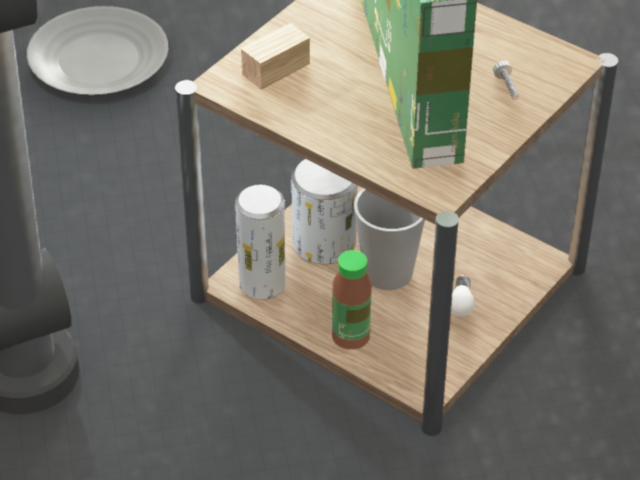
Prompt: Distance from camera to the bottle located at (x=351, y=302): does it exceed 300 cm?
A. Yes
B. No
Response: B.

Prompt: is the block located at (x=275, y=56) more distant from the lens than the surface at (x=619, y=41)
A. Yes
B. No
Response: B.

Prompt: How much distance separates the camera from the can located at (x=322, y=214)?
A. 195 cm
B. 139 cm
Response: A.

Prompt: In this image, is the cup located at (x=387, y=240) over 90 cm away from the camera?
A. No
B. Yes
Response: B.

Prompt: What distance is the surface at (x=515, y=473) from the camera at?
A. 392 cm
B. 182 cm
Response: B.

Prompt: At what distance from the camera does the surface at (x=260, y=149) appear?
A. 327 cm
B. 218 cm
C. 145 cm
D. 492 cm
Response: B.

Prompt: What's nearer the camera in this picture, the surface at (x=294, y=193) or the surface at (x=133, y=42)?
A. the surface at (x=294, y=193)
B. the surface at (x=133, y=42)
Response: A.

